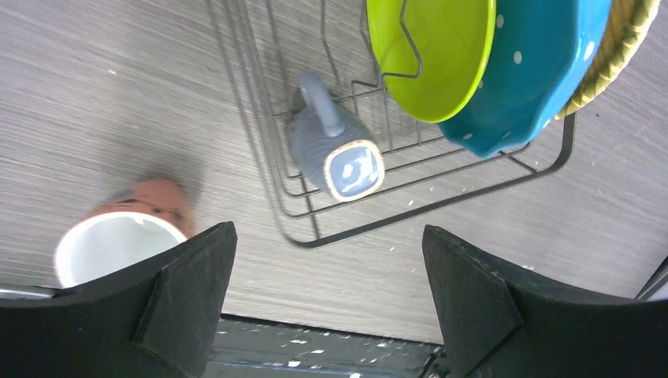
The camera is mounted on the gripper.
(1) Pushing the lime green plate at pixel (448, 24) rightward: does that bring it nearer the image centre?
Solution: no
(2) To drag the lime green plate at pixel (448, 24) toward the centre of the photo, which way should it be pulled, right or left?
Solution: left
